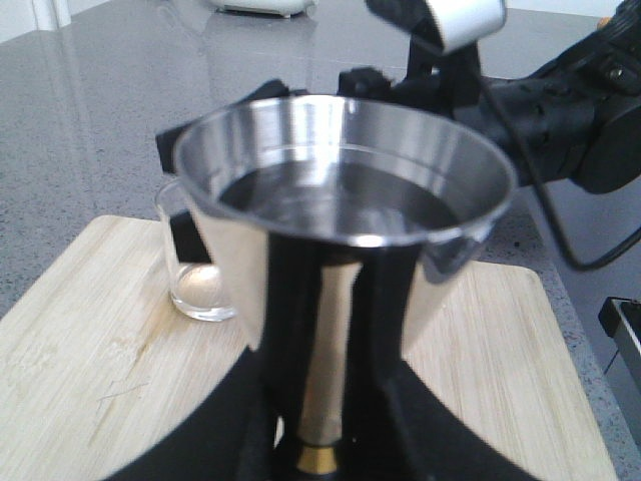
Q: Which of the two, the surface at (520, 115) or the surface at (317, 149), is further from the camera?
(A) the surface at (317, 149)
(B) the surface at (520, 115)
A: B
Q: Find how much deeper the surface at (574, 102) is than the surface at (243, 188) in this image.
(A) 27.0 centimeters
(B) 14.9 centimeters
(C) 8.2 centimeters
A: B
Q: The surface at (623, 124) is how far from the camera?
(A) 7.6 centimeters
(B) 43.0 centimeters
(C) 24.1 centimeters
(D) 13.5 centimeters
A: C
